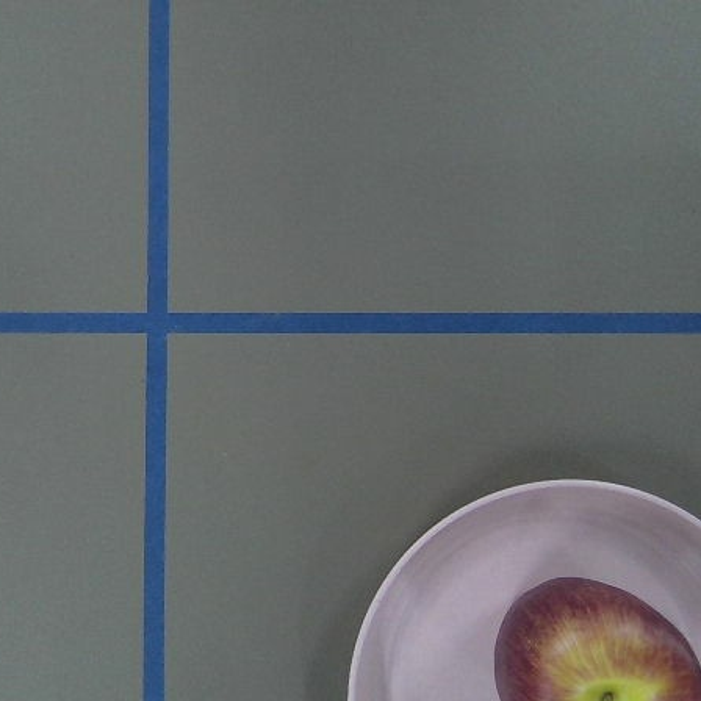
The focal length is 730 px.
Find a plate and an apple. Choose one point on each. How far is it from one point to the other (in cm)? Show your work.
Plate: at (421, 692), depth ≈ 34.6 cm
Apple: at (595, 673), depth ≈ 27.8 cm
Difference in the image plane ≈ 6.6 cm
Depth difference = 34.6 - 27.8 = 6.8 cm
Total distance = sqrt(difference in the image plane^2 + depth difference^2) = sqrt(6.6^2 + 6.8^2) = 9.5 cm
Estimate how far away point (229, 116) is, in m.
0.360
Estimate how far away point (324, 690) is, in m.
0.353
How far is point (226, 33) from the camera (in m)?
0.361
